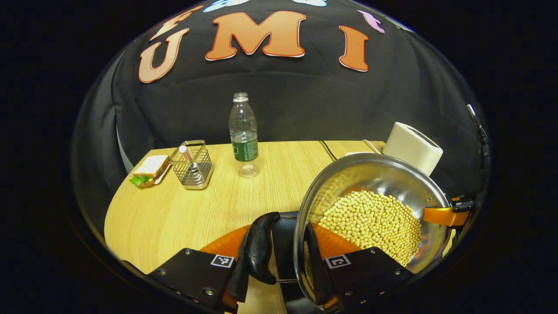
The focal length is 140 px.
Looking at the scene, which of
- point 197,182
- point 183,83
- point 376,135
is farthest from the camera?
point 376,135

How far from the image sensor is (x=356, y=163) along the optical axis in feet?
0.605

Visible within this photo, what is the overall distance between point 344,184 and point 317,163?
20.3 cm

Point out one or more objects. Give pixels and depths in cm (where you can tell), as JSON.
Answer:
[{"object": "steel pot", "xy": [383, 174], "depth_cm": 19.5}, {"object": "sandwich", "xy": [150, 170]}, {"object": "wooden table", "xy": [174, 218], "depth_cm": 22.2}, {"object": "plastic bottle", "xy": [244, 135], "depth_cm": 29.2}, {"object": "wire caddy", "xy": [192, 165]}, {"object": "black handle", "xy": [260, 246], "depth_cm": 9.2}]

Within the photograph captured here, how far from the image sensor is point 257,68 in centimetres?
39.3

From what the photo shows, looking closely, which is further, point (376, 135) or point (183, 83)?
point (376, 135)

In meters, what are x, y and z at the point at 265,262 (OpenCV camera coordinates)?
(-0.010, 0.088, 0.077)

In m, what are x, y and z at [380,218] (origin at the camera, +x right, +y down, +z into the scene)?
(0.167, 0.109, 0.164)

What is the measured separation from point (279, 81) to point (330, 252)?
1.779ft

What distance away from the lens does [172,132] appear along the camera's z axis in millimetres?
536

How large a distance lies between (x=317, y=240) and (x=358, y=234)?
0.362ft

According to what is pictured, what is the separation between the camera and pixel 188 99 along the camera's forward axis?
441 millimetres

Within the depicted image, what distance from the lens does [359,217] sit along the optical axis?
17.2cm

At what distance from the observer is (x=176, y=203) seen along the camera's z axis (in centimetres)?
25.9

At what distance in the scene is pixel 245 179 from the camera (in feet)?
1.131

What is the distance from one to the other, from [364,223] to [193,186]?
0.371 m

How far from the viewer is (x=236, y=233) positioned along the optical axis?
0.361 ft

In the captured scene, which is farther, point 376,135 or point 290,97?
point 376,135
